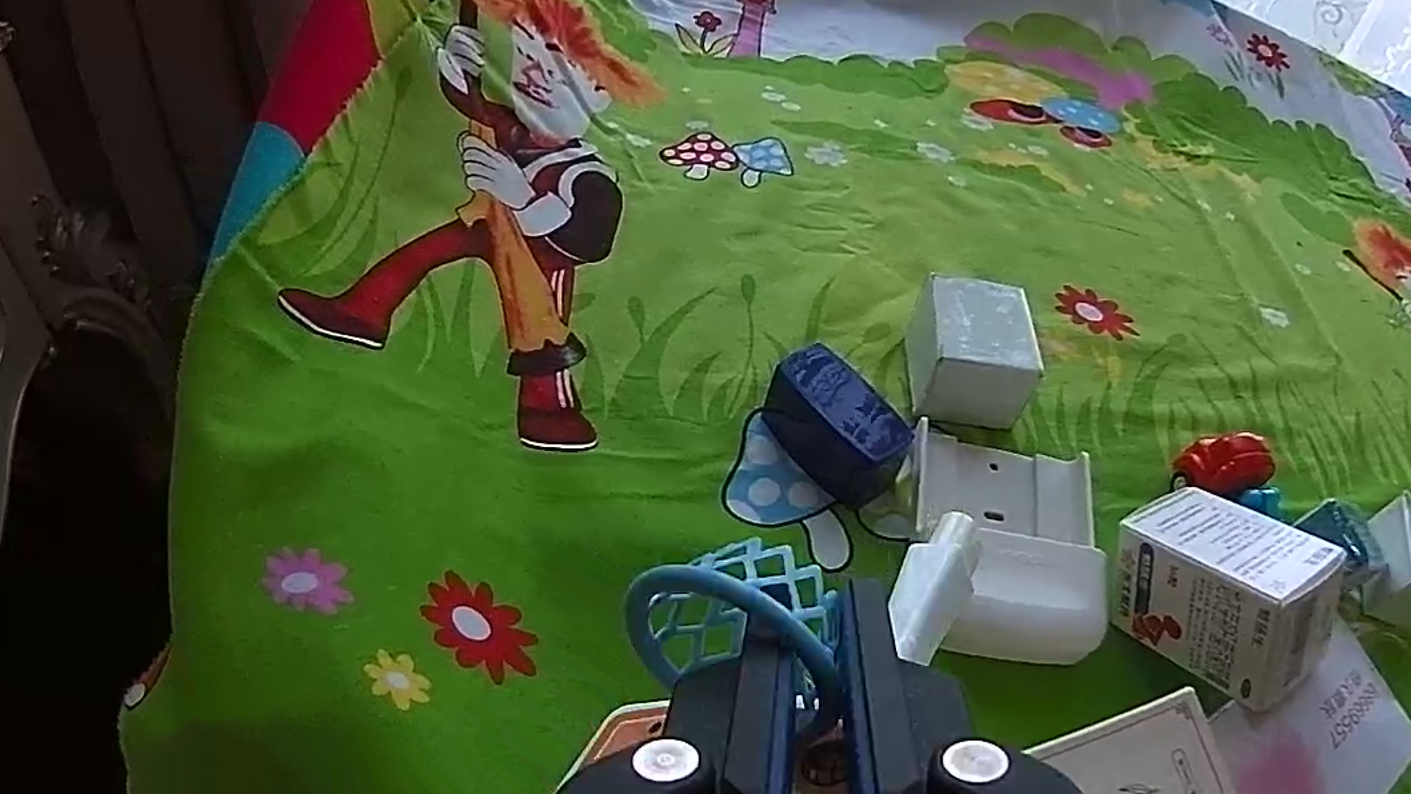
Along its longest axis, the dark blue block at <840, 431> measures 5.2 centimeters.
Width-wise, the dark blue block at <840, 431> comes in at 3.6 centimeters.
Comparing the green cartoon cloth at <604, 131> and the dark blue block at <840, 431>, the smaller distance from the camera belongs to the dark blue block.
The span of the small white cube at <974, 359> from edge to edge is 4.9 centimeters.
